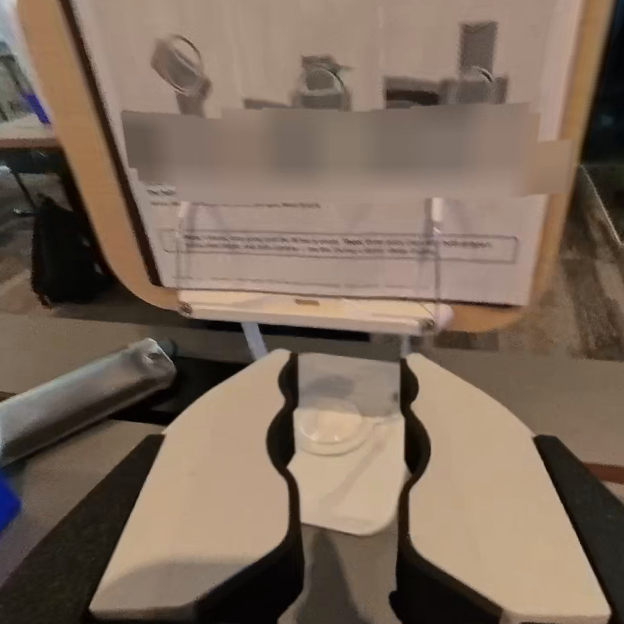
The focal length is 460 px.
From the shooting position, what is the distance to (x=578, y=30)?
246mm

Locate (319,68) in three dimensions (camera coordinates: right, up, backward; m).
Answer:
(0.007, 0.132, -0.292)

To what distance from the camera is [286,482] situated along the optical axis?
78mm

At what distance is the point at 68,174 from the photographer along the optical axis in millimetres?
2358

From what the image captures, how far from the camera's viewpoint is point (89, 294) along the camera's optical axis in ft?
8.277

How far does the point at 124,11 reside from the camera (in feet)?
1.031

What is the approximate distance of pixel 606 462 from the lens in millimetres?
377

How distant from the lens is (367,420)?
451 millimetres

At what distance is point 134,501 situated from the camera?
7.6cm

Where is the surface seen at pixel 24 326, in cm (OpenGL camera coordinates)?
(-41.2, -3.4, -71.0)

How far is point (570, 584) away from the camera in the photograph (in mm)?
56

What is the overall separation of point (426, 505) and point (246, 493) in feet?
0.102

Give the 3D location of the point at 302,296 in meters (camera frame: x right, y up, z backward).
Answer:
(-0.005, 0.006, -0.361)
